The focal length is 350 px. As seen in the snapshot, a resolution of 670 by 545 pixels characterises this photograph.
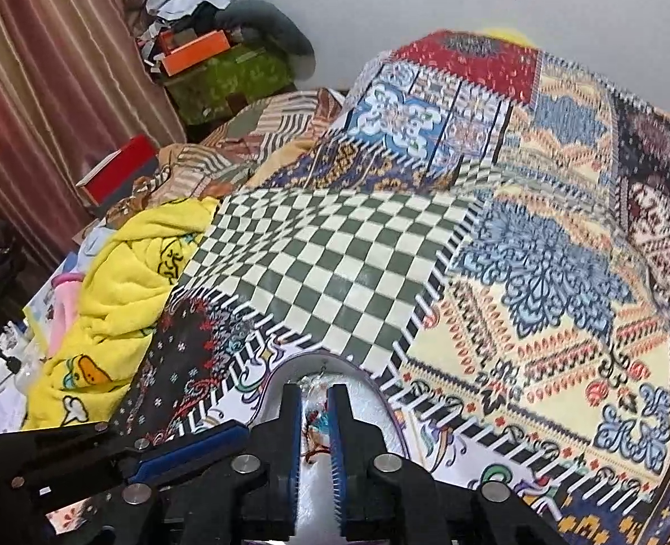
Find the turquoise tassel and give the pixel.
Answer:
(320, 420)

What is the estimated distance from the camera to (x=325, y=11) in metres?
1.21

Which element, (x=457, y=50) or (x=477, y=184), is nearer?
(x=477, y=184)

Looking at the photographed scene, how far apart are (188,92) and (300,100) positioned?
2.581 feet

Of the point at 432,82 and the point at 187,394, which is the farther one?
the point at 432,82

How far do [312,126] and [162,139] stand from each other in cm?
109.5

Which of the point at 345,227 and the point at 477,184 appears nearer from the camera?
the point at 345,227

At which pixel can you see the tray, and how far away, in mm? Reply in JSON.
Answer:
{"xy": [371, 392], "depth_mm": 157}

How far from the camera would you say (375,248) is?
22.3 centimetres

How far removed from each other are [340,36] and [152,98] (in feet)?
3.10

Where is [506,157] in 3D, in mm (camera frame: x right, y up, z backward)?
(225, 155, -401)

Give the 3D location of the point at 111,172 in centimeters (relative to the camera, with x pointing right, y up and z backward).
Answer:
(-71.7, 34.9, -93.7)

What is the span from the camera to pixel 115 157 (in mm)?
936

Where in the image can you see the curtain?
(9, 78)

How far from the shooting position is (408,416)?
6.81 inches

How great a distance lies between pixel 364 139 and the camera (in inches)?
17.00

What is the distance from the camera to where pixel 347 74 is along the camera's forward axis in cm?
145.3

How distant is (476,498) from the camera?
0.195ft

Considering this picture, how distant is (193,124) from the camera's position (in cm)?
153.6

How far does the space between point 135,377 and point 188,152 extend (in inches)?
27.77
